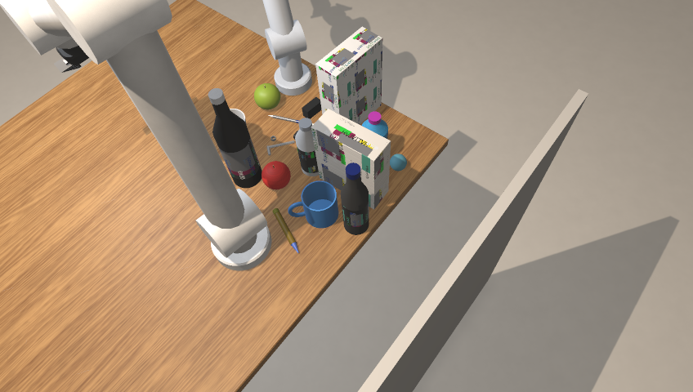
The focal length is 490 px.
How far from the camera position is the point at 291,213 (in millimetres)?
1144

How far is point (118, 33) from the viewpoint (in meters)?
0.607

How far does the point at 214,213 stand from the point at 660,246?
1.618m

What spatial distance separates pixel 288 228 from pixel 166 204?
12.61 inches

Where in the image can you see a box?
(349, 147)

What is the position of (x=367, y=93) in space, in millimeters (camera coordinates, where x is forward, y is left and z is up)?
(1257, -53, 261)

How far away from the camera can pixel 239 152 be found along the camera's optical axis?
1.114 m

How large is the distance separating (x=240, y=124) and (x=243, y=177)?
0.163 meters

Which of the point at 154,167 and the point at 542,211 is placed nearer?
the point at 154,167

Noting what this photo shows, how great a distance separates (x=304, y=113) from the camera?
52.51 inches

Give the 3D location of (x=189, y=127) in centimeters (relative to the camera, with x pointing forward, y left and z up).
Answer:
(78.4, 25.0, 10.8)

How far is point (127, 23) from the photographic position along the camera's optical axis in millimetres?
607

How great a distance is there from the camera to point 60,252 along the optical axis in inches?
46.00

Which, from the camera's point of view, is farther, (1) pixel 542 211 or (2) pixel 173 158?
(1) pixel 542 211

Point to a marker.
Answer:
(285, 229)

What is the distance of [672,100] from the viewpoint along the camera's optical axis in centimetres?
212.4

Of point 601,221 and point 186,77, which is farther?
point 601,221

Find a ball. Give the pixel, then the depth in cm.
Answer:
(398, 162), 121.0 cm

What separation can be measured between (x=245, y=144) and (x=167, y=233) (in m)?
0.295

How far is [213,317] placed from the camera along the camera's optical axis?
1070 millimetres

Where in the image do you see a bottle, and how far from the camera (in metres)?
(355, 202), 1.032 metres
